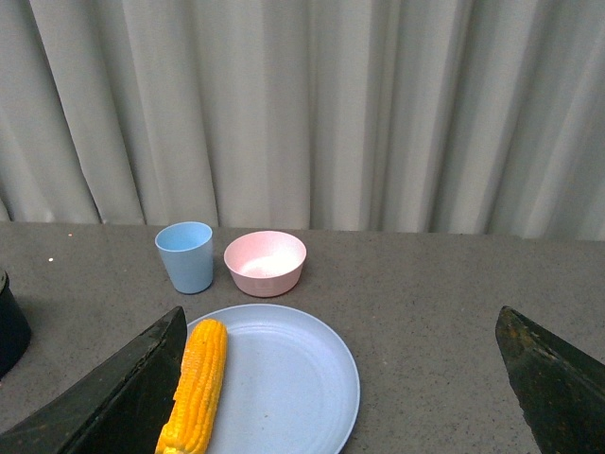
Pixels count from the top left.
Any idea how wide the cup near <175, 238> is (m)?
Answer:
I'd say 0.067 m.
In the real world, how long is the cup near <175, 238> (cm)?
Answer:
Probably 10.1 cm.
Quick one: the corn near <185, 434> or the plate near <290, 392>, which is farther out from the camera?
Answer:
My answer is the plate.
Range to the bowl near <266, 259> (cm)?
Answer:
Its depth is about 59.7 cm.
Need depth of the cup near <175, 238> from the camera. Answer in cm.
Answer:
It's roughly 54.3 cm from the lens.
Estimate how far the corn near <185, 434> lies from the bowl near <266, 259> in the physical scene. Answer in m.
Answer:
It comes to 0.314 m.
